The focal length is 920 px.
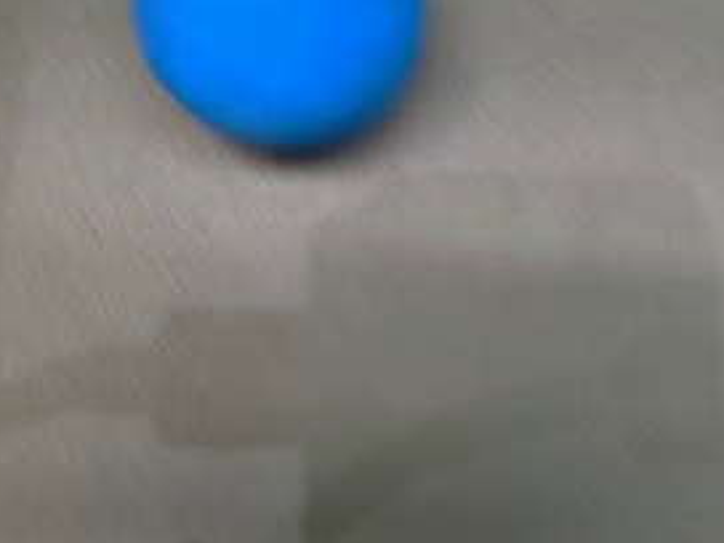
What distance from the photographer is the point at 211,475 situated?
109 millimetres

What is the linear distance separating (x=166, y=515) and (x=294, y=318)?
0.024 meters

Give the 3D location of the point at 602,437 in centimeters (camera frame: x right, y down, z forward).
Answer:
(2.7, 1.9, 10.4)

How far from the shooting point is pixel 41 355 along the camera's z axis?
4.44 inches

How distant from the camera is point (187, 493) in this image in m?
0.109

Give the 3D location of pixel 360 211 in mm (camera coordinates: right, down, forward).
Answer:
(0, -7, 111)

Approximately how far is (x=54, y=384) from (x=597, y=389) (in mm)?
60

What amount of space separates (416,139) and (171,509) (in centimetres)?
4.9

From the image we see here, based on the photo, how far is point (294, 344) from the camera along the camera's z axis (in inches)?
4.32

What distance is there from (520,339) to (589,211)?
0.017 metres

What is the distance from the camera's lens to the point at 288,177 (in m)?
0.112

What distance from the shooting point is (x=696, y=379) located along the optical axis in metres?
0.104

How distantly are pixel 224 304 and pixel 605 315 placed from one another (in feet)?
0.144

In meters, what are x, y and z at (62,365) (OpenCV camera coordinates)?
(-0.032, 0.010, 0.112)

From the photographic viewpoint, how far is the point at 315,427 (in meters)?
0.108

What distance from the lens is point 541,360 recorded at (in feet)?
0.349

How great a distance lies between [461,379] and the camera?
107mm
